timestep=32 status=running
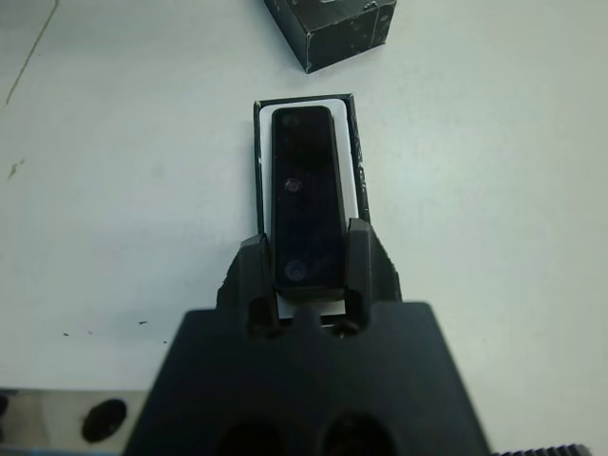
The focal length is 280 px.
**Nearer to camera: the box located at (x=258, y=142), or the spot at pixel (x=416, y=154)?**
the box located at (x=258, y=142)

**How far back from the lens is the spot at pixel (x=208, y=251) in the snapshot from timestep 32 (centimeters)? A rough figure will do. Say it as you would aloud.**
fourteen centimetres

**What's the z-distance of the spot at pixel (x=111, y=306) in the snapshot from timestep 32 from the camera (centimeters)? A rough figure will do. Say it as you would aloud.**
thirteen centimetres

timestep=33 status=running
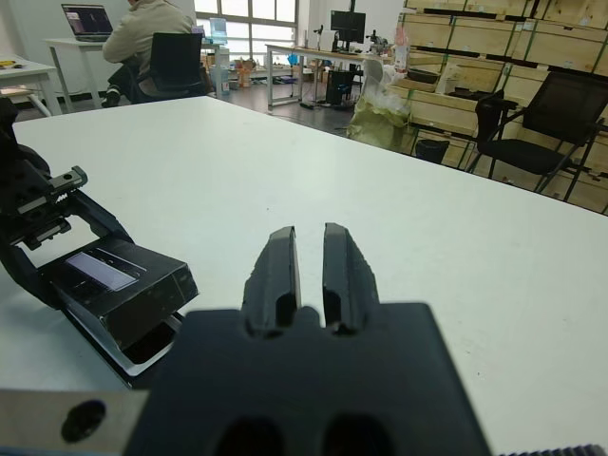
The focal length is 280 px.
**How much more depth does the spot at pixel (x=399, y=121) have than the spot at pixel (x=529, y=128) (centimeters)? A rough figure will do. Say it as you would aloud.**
thirty-seven centimetres

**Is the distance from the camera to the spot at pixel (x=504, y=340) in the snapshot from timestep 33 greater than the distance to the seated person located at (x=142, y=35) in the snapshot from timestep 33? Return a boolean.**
false

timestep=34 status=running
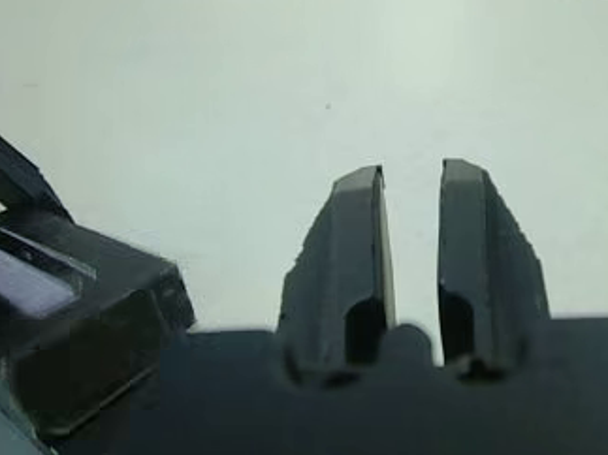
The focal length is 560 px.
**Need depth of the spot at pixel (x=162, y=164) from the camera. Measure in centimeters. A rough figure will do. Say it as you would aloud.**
thirty-three centimetres

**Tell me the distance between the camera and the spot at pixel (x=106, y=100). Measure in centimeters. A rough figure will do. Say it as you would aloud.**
thirty-nine centimetres

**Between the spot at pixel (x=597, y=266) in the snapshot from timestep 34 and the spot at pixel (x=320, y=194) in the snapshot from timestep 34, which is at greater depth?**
the spot at pixel (x=320, y=194) in the snapshot from timestep 34

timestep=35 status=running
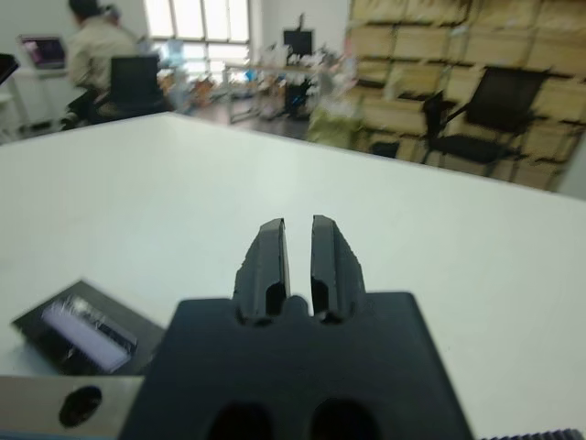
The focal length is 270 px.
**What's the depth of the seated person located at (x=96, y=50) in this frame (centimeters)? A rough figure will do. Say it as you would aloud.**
one hundred sixty-four centimetres

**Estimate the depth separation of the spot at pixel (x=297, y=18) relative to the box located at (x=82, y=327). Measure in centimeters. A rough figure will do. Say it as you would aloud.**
three hundred thirty-nine centimetres

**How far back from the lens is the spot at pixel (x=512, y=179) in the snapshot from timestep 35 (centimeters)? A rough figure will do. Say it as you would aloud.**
two hundred seven centimetres

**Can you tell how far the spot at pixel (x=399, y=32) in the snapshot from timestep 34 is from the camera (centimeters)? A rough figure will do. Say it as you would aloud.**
forty-eight centimetres

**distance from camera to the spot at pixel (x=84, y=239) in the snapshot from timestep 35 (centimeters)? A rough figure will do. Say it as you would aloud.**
thirty-one centimetres

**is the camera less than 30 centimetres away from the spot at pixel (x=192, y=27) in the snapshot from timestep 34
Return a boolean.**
false

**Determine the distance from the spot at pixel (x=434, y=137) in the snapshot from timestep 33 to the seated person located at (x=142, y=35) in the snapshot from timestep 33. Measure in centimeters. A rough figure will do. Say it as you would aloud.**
two hundred eighteen centimetres

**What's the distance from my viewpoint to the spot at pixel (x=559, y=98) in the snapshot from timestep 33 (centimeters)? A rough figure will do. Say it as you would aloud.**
one hundred sixty-nine centimetres

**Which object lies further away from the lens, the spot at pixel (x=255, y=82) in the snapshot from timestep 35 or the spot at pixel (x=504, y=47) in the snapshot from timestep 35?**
the spot at pixel (x=255, y=82) in the snapshot from timestep 35

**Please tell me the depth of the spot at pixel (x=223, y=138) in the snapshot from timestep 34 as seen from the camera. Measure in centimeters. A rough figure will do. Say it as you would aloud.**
thirty-five centimetres

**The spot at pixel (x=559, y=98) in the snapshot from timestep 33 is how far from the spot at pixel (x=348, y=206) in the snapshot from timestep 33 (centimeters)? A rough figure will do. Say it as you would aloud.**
two hundred eleven centimetres

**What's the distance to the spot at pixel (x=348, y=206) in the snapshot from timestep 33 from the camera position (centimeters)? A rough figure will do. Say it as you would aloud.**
forty-one centimetres

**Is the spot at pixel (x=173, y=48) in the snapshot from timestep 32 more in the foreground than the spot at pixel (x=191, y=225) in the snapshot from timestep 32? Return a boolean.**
false

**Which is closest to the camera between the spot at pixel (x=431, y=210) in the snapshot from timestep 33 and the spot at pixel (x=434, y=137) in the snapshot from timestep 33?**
the spot at pixel (x=431, y=210) in the snapshot from timestep 33

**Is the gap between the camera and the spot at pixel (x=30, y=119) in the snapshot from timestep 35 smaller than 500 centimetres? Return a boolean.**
true

